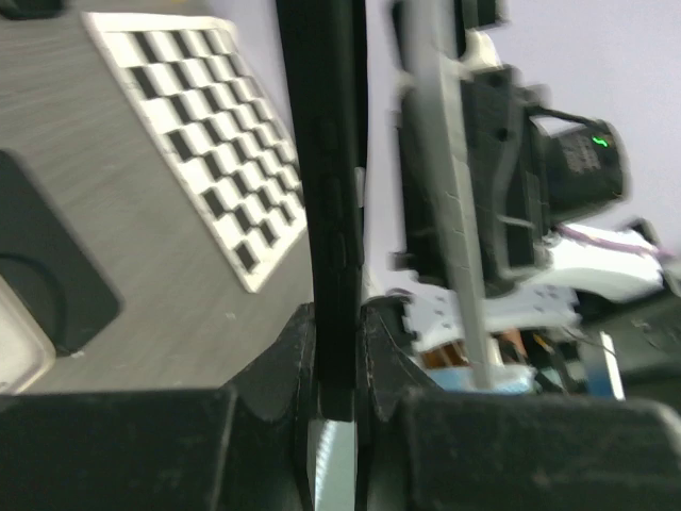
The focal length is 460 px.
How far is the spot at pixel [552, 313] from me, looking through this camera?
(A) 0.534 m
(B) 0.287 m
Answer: (A)
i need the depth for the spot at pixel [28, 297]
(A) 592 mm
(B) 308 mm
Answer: (B)
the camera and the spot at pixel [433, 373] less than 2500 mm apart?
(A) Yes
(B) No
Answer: (A)
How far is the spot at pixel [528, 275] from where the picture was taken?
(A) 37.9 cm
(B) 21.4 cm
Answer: (B)
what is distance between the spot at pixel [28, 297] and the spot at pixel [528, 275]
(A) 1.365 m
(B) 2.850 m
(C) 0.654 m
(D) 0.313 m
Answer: (D)
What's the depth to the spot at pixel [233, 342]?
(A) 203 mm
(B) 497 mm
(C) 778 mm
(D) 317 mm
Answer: (B)
